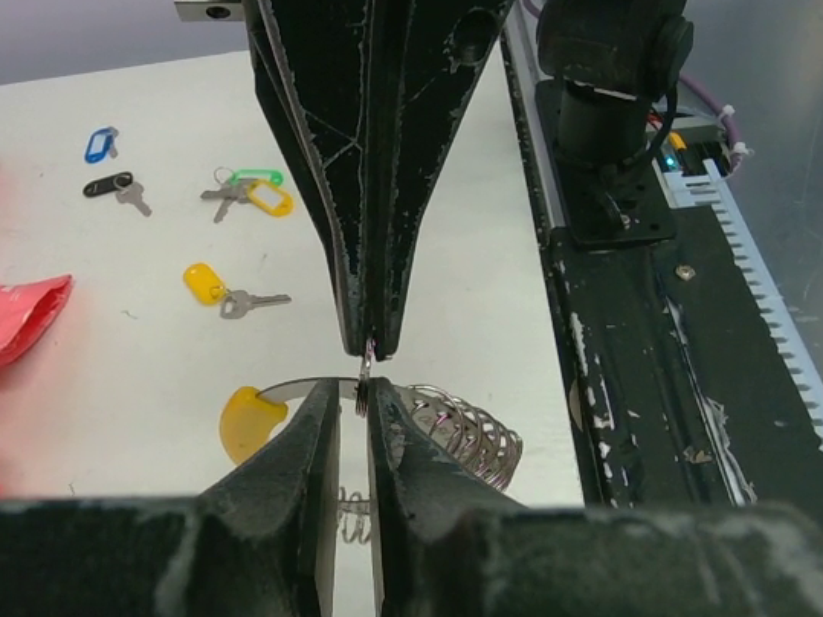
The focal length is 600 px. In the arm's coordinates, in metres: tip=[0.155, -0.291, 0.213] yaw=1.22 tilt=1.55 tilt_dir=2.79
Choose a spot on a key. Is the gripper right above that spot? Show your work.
Key: at (237, 304)
Going straight down, the gripper lands at: (433, 585)
Error right in the picture ~ -0.126 m
Error up in the picture ~ 0.200 m
Picture right, in the arm's axes = (cos(yaw), sin(yaw)) = (cos(1.22), sin(1.22)) = (0.344, 0.939)
Picture up, in the arm's axes = (-sin(yaw), cos(yaw)) = (-0.939, 0.344)
Move = error right * picture right + error up * picture up = -0.126 * (0.344, 0.939) + 0.200 * (-0.939, 0.344) = (-0.231, -0.050) m
New position = tip + move = (0.155, -0.291) + (-0.231, -0.050) = (-0.076, -0.341) m
Length of the move = sqrt((-0.231)**2 + (-0.050)**2) = 0.236 m
Lined up (within 0.02 m)? 0.236 >= 0.02, so no
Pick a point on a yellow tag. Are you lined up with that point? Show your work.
Yellow tag: at (264, 194)
Going straight down, the gripper lands at: (433, 585)
Error right in the picture ~ -0.114 m
Error up in the picture ~ 0.314 m
Picture right, in the arm's axes = (cos(yaw), sin(yaw)) = (cos(1.22), sin(1.22)) = (0.344, 0.939)
Picture up, in the arm's axes = (-sin(yaw), cos(yaw)) = (-0.939, 0.344)
Move = error right * picture right + error up * picture up = -0.114 * (0.344, 0.939) + 0.314 * (-0.939, 0.344) = (-0.334, 0.001) m
New position = tip + move = (0.155, -0.291) + (-0.334, 0.001) = (-0.179, -0.290) m
Length of the move = sqrt((-0.334)**2 + 0.001**2) = 0.334 m
Lined up (within 0.02 m)? 0.334 >= 0.02, so no
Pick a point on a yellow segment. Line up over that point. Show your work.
Yellow segment: at (206, 286)
Going straight down, the gripper lands at: (433, 585)
Error right in the picture ~ -0.152 m
Error up in the picture ~ 0.219 m
Picture right, in the arm's axes = (cos(yaw), sin(yaw)) = (cos(1.22), sin(1.22)) = (0.344, 0.939)
Picture up, in the arm's axes = (-sin(yaw), cos(yaw)) = (-0.939, 0.344)
Move = error right * picture right + error up * picture up = -0.152 * (0.344, 0.939) + 0.219 * (-0.939, 0.344) = (-0.258, -0.067) m
New position = tip + move = (0.155, -0.291) + (-0.258, -0.067) = (-0.103, -0.358) m
Length of the move = sqrt((-0.258)**2 + (-0.067)**2) = 0.267 m
Lined up before the move (within 0.02 m)? 0.267 >= 0.02, so no
